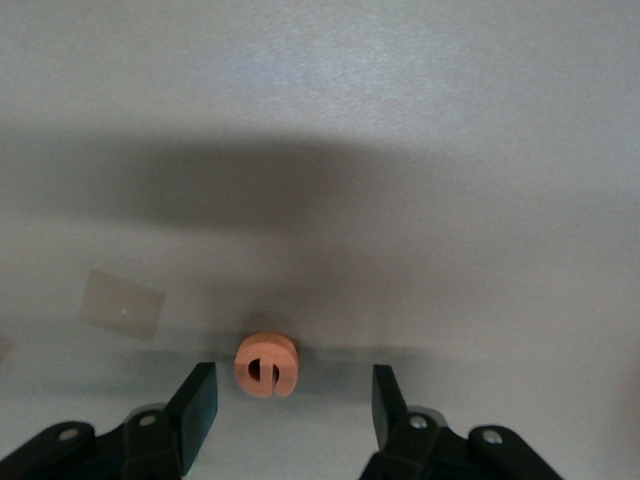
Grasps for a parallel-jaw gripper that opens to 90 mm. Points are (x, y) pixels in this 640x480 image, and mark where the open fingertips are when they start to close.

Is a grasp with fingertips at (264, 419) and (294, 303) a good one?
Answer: Yes

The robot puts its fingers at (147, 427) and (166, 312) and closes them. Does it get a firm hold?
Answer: No

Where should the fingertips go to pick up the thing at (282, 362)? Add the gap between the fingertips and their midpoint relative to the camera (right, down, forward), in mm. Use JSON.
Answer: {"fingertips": [[209, 351], [324, 371]], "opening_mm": 47, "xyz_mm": [-22, 49, 157]}

